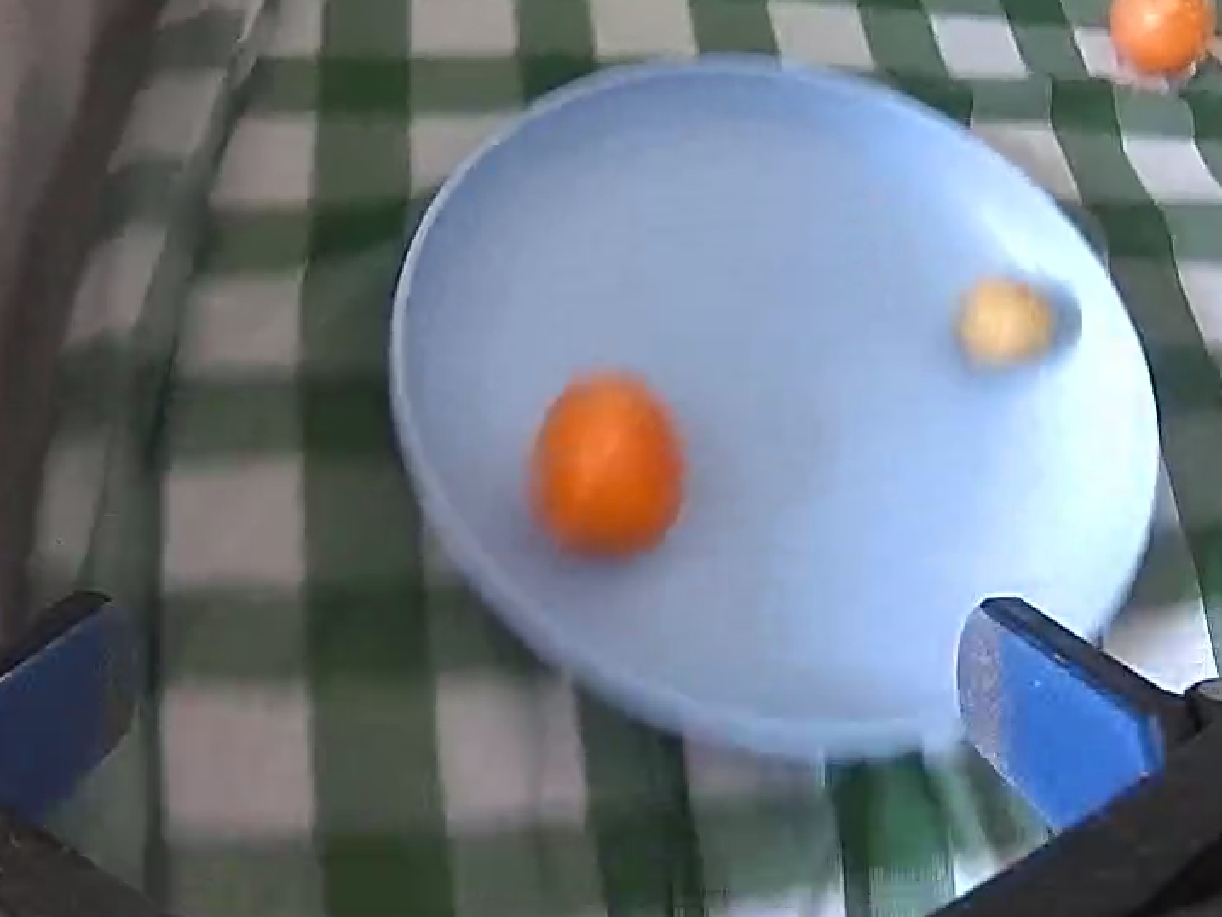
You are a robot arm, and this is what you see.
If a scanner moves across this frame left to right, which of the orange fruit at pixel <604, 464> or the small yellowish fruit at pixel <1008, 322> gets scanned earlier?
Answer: the orange fruit
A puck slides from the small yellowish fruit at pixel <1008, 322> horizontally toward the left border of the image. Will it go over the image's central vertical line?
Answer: yes
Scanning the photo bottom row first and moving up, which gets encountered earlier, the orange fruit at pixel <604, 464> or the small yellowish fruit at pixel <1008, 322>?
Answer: the orange fruit
